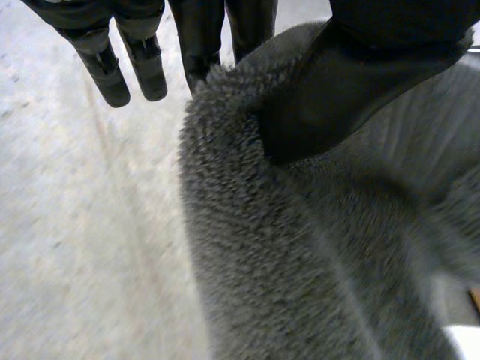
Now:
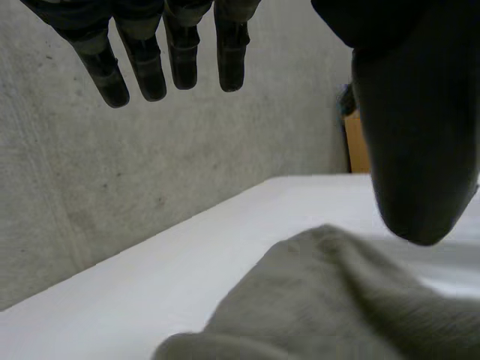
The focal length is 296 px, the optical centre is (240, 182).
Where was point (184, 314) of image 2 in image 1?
out of view
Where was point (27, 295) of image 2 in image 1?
out of view
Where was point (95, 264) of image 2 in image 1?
out of view
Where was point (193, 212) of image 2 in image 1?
out of view
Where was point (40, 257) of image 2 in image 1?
out of view
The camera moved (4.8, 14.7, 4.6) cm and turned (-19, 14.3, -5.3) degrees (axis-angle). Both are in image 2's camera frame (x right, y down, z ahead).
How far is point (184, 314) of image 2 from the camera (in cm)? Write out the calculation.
In image 1: out of view, so can't triangulate
Depth by eye: about 38.4 cm
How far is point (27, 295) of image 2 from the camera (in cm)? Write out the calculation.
In image 1: out of view, so can't triangulate
Depth by eye: about 54.1 cm
